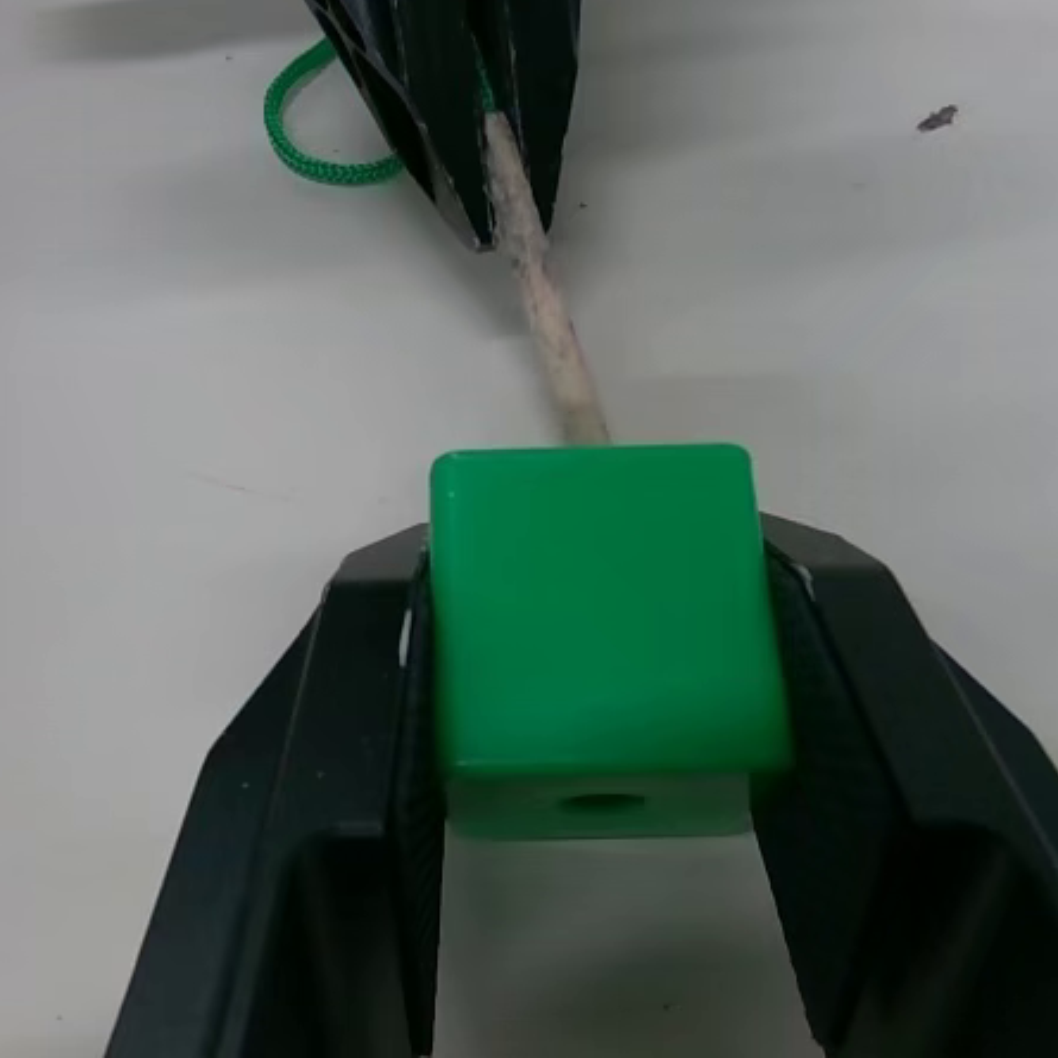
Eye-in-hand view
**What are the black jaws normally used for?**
Gripping and holding objects

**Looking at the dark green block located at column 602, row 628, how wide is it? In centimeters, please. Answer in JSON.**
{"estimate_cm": 3}

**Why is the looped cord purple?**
It's green, not purple.

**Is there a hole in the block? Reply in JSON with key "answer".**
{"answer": "yes"}

